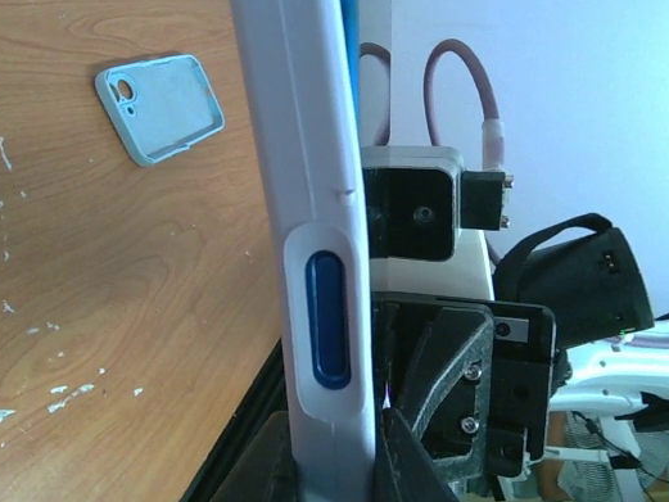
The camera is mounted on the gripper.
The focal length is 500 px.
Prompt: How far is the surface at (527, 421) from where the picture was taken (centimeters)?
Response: 20.8

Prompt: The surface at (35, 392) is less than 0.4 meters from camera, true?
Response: yes

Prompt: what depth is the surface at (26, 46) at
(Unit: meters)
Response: 0.315

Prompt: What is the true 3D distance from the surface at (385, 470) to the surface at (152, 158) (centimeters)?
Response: 36.7

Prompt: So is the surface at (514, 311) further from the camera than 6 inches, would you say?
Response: yes

